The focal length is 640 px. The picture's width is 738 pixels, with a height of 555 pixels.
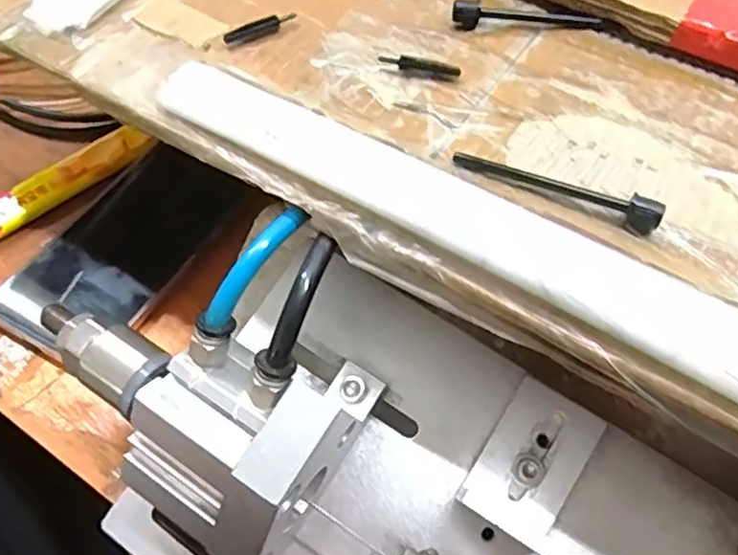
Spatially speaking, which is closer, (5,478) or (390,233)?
(390,233)

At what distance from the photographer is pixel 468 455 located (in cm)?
26.4

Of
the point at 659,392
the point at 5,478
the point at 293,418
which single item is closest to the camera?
the point at 659,392

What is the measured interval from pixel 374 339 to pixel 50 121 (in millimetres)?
297

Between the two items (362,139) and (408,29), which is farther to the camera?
(408,29)

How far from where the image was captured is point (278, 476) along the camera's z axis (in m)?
0.207

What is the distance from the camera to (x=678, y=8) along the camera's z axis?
26.5 centimetres

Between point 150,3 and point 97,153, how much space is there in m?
0.139

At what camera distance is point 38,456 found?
43.0cm

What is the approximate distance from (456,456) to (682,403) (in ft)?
0.338

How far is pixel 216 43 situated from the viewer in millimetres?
279

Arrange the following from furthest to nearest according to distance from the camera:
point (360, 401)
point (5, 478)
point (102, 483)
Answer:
1. point (5, 478)
2. point (102, 483)
3. point (360, 401)

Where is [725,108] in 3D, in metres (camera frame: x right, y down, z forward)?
(0.142, -0.067, 0.253)

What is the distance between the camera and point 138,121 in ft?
0.851

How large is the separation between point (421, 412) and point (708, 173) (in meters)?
0.147

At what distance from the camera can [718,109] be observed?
253 mm

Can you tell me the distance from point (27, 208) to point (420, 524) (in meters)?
0.295

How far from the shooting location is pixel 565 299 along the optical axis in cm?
19.7

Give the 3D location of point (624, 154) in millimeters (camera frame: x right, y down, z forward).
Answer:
(97, -47, 242)

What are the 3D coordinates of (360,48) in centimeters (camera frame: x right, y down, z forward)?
(-0.4, -10.0, 27.7)

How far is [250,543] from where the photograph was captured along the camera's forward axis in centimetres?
21.5

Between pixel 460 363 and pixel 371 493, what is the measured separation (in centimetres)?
6.7
